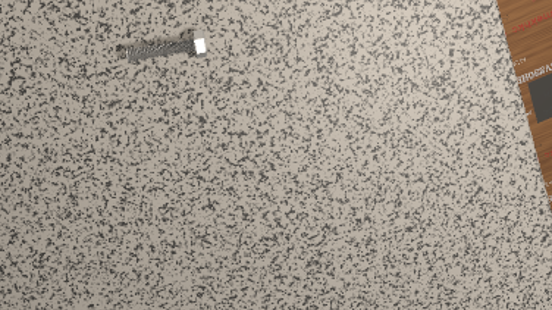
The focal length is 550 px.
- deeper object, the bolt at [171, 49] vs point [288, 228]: point [288, 228]
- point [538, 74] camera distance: 111.8 centimeters
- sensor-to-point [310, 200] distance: 33.1 centimeters
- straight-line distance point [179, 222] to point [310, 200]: 7.8 centimeters
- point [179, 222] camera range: 32.1 centimeters
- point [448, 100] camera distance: 32.6 centimeters
